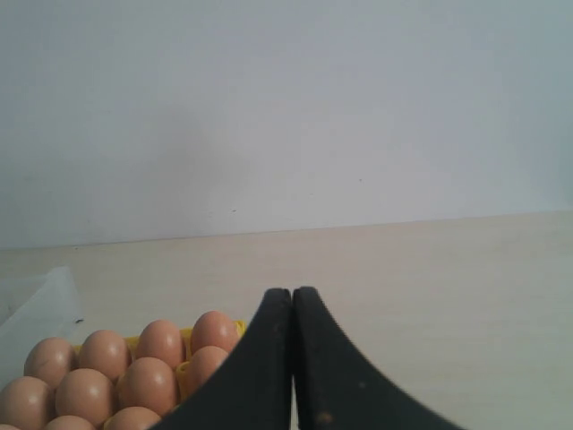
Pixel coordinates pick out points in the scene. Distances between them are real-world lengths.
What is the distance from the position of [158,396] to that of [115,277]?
0.338 meters

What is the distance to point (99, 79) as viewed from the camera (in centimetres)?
63.2

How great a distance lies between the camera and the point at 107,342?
0.374 m

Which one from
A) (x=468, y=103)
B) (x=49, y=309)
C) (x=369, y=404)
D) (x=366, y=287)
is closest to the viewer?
(x=369, y=404)

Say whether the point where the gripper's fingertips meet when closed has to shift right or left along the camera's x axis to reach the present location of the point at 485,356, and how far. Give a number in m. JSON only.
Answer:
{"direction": "right", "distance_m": 0.189}

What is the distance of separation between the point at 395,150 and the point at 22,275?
58.7 centimetres

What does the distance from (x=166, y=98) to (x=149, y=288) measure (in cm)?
27.1

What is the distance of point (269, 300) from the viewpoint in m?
0.107

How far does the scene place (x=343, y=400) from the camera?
6.8 centimetres

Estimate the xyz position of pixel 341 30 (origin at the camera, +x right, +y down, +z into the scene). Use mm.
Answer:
(76, -227, 602)

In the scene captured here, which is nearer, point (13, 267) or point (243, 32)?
point (243, 32)

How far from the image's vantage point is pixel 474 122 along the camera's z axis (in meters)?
0.652

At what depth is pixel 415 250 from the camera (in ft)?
2.073

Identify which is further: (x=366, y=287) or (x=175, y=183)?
(x=175, y=183)

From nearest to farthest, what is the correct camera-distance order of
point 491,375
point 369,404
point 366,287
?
point 369,404, point 491,375, point 366,287

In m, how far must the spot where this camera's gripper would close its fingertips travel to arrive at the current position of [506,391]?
0.348

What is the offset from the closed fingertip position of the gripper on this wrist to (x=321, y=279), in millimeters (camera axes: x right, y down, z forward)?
(46, 73, 457)

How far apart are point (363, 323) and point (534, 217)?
0.390 m

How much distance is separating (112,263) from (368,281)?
383 mm

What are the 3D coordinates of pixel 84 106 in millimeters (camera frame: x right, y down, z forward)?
(-292, -133, 648)

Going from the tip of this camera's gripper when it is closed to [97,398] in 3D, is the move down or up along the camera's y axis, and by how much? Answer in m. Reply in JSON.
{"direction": "down", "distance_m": 0.114}

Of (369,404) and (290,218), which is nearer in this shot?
(369,404)

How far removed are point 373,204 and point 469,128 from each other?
180 mm

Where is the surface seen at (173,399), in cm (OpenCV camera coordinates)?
(-8.4, 15.2, 33.5)

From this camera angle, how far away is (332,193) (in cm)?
70.1

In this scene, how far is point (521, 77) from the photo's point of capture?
625mm

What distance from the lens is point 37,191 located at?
70.4 centimetres
